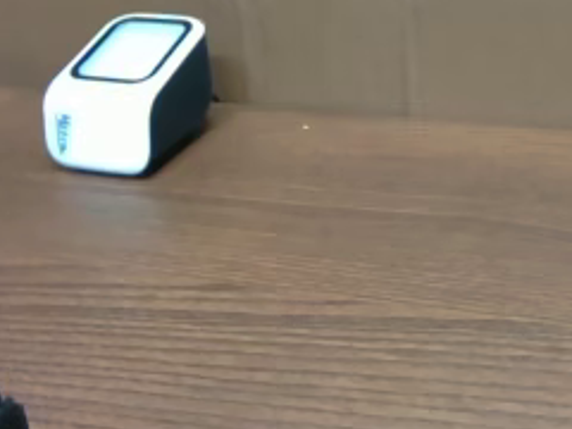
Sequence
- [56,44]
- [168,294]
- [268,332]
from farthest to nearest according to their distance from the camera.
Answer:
[56,44] > [168,294] > [268,332]

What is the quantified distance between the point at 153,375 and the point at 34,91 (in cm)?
46.1

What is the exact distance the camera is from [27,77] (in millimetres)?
801

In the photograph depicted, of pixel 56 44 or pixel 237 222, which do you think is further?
pixel 56 44

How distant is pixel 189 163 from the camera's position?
23.92 inches

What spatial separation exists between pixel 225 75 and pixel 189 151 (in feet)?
0.360

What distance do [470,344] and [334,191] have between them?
0.184 metres

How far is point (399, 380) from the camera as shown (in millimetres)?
373

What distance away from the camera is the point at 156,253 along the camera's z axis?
0.498 m

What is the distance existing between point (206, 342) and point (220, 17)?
35.0cm

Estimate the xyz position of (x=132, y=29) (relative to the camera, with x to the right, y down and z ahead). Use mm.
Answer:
(-119, -147, 630)

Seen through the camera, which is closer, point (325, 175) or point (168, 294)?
point (168, 294)

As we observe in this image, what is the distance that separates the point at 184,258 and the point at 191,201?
73 millimetres

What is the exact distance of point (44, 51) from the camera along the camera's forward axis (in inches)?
30.59

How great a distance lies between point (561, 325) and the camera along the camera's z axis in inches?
15.42

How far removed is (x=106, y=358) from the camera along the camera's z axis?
16.38 inches

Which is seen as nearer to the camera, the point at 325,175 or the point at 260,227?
the point at 260,227

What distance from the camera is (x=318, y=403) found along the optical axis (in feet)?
1.209

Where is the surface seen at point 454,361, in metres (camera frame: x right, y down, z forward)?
(0.083, 0.072, 0.379)

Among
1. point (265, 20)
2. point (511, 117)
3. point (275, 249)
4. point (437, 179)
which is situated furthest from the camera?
point (265, 20)

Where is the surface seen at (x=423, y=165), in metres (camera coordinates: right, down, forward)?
(0.102, -0.036, 0.566)

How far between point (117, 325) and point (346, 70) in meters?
0.312

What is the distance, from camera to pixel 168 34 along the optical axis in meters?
0.614
